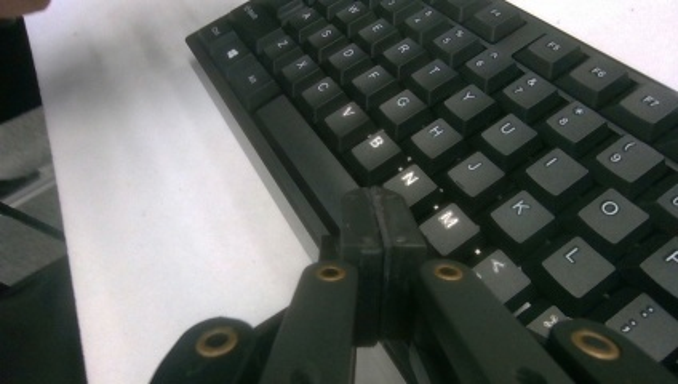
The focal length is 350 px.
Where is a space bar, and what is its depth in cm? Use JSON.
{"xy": [323, 180], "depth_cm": 12.3}
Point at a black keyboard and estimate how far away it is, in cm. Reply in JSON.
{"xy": [437, 100], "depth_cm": 13.1}
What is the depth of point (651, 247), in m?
0.092
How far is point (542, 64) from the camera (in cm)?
12.9
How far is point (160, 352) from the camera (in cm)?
12.0
